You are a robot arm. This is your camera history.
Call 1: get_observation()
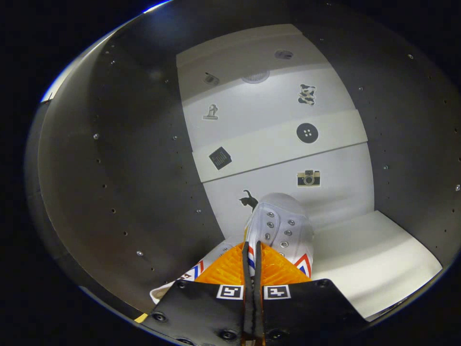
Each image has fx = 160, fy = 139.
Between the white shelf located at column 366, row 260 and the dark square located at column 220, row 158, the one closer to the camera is the white shelf.
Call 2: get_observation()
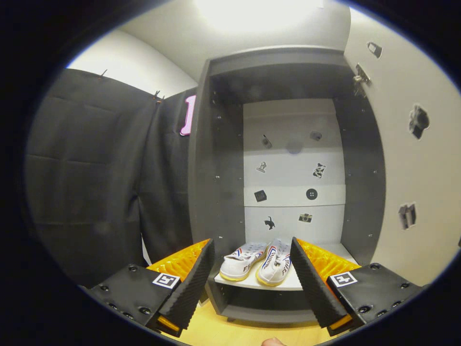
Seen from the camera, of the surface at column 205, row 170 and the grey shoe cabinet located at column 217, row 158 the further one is the grey shoe cabinet located at column 217, row 158.
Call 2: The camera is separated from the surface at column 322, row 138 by 17.9 inches.
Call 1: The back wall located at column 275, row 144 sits 10.2 inches from the camera.
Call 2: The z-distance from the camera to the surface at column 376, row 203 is 8.0 inches.
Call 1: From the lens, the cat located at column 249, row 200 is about 11.1 inches away.
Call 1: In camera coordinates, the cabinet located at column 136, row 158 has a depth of 7.0 inches.
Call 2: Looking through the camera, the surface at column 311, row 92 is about 16.0 inches away.
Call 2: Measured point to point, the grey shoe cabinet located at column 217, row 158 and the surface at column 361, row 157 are 13.6 inches apart.
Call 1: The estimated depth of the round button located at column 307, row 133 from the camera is 9.4 inches.
